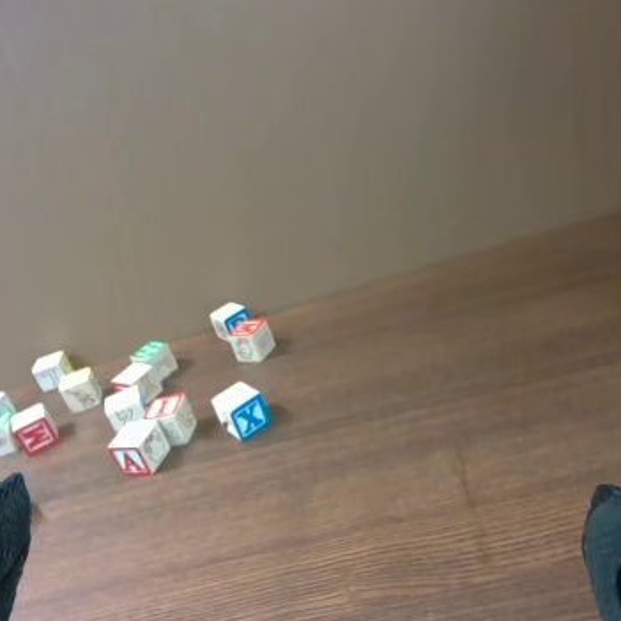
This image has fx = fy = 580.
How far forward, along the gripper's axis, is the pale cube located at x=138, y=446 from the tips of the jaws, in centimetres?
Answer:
Roughly 26.9 centimetres.
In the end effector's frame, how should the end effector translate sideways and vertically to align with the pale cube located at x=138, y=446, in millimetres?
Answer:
Move 127 millimetres to the left and 204 millimetres down.
